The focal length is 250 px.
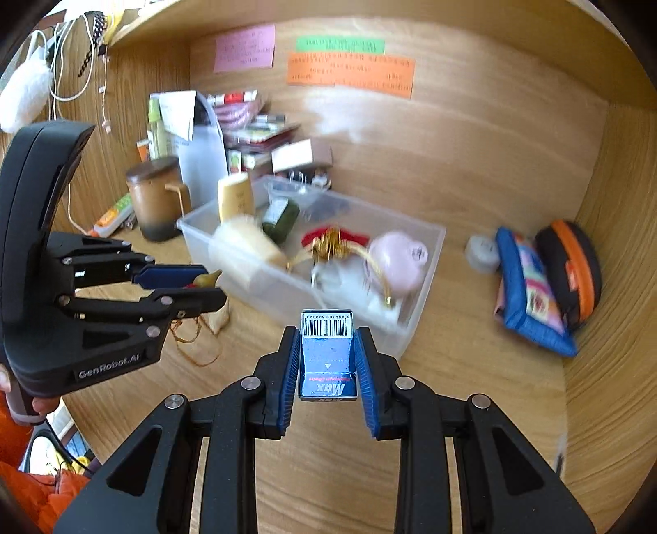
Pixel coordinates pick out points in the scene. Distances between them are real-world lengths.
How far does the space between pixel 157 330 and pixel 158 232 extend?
28.3 cm

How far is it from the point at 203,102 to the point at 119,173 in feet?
0.820

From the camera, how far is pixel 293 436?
0.162m

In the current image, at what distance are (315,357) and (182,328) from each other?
0.588 feet

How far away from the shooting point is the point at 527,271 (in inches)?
9.16

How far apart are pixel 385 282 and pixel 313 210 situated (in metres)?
0.162

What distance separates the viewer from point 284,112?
1.228 feet

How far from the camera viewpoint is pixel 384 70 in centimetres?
27.1

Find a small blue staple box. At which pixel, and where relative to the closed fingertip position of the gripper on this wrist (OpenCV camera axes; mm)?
[327,357], offset (0, 3, -15)

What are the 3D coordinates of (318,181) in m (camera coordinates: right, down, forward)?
(-0.010, -0.140, 0.371)

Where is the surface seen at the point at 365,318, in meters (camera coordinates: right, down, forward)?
(0.027, 0.030, 0.164)

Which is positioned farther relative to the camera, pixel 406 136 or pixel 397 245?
pixel 406 136

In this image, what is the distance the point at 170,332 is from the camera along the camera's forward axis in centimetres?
21.9

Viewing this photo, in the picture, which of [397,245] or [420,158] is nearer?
[397,245]

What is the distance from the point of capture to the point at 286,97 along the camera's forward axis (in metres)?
0.355

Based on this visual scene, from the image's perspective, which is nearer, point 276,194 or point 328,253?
point 328,253

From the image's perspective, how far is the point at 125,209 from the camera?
1.123 ft

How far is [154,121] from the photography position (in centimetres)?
29.9
